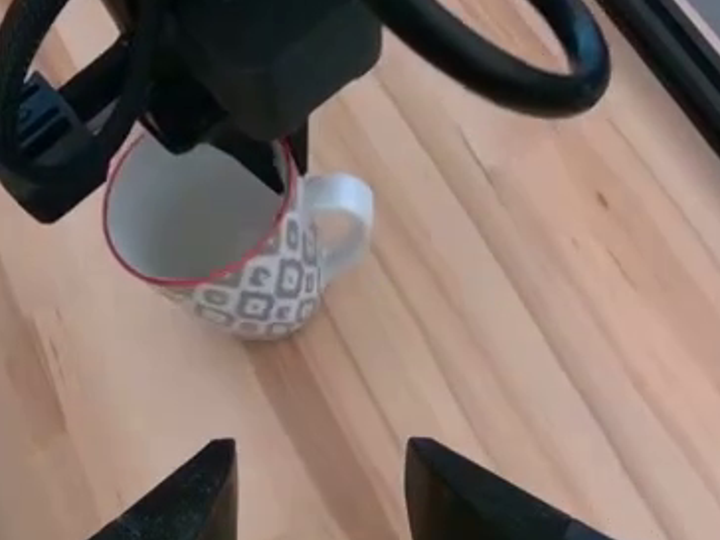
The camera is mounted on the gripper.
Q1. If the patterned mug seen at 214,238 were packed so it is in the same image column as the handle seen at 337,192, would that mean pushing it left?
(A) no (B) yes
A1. A

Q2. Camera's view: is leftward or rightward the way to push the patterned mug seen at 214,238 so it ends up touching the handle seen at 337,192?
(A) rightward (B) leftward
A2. A

